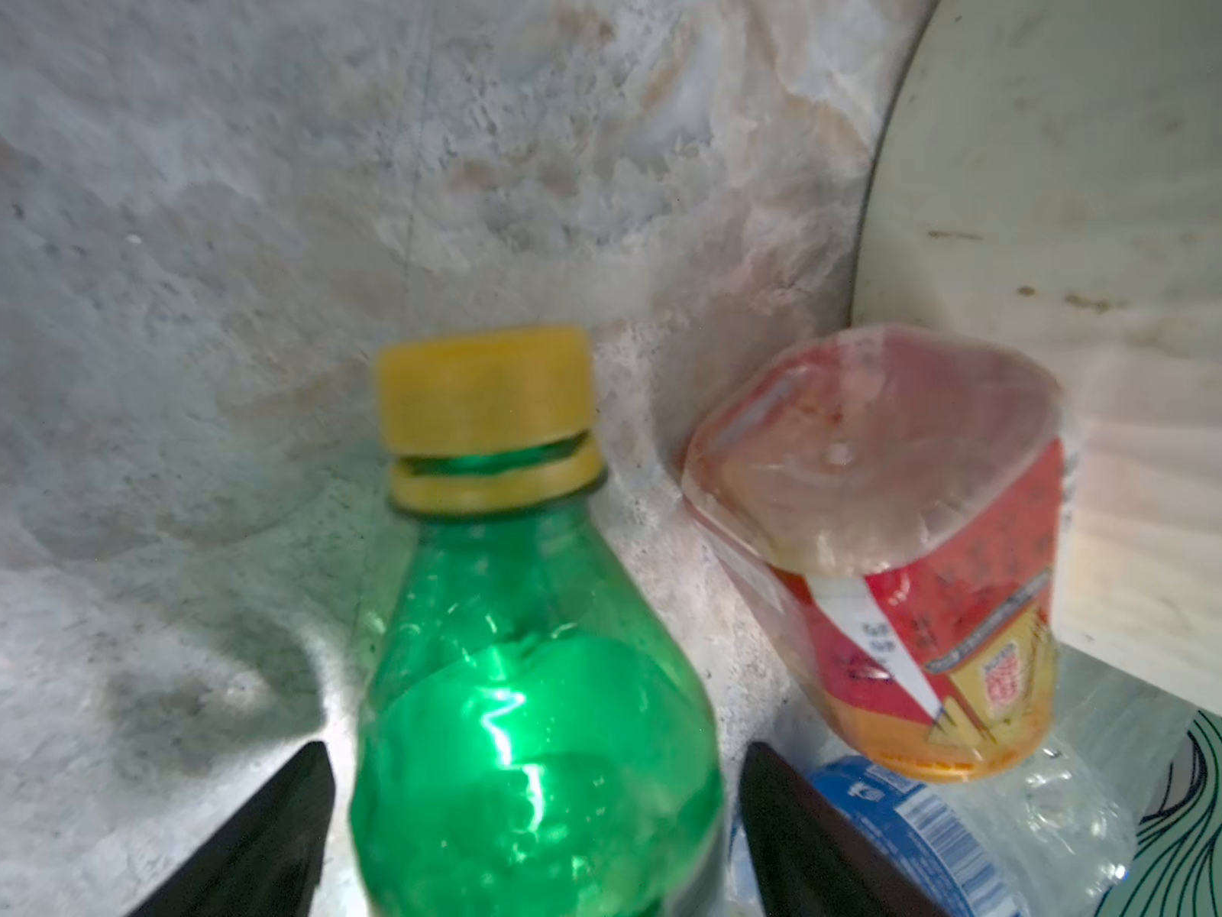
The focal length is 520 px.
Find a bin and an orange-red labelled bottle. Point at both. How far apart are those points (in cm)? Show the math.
Bin: at (1083, 200), depth: about 9.8 cm
Orange-red labelled bottle: at (926, 605), depth: about 8.4 cm
Offset across the image: about 8.0 cm
Depth offset = 9.8 - 8.4 = 1.4 cm
Distance = sqrt(offset across the image^2 + depth offset^2) = sqrt(8.0^2 + 1.4^2) = 8.1 cm
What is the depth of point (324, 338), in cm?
8.8
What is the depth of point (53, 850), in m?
0.087
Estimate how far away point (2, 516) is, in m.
0.075
